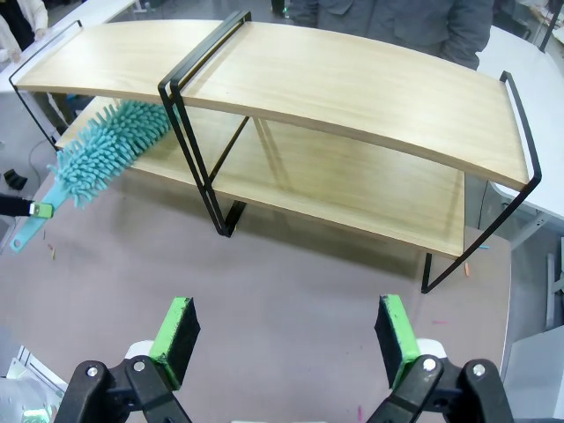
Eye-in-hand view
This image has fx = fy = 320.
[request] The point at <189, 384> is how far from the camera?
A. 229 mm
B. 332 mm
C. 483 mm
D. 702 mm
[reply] C
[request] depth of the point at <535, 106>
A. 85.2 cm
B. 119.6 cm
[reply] A
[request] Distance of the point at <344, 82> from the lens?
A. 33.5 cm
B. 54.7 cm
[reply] A
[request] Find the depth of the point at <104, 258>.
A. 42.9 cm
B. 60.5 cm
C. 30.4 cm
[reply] B
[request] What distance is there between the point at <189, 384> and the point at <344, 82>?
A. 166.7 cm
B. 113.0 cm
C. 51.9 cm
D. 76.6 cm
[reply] C
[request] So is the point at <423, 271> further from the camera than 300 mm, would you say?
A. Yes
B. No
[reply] A
